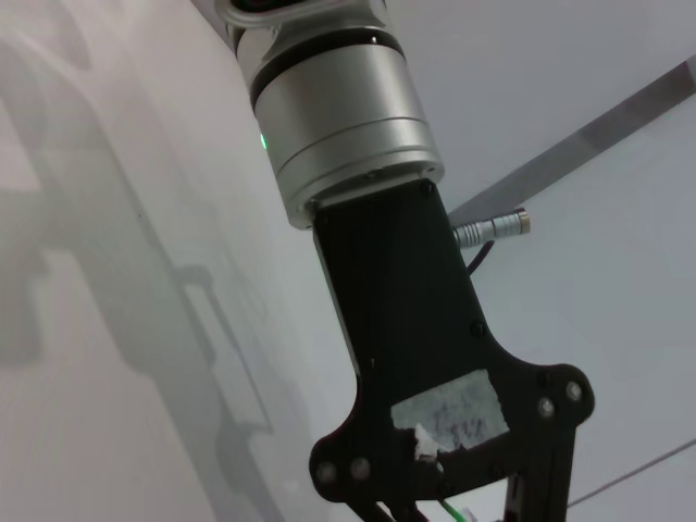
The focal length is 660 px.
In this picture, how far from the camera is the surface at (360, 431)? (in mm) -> 212 mm
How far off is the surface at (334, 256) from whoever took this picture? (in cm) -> 22.6 cm
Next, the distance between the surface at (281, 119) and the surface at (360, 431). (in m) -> 0.109 m
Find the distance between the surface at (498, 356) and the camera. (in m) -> 0.213 m
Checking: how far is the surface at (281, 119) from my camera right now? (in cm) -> 22.9 cm
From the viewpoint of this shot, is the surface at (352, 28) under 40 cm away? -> yes
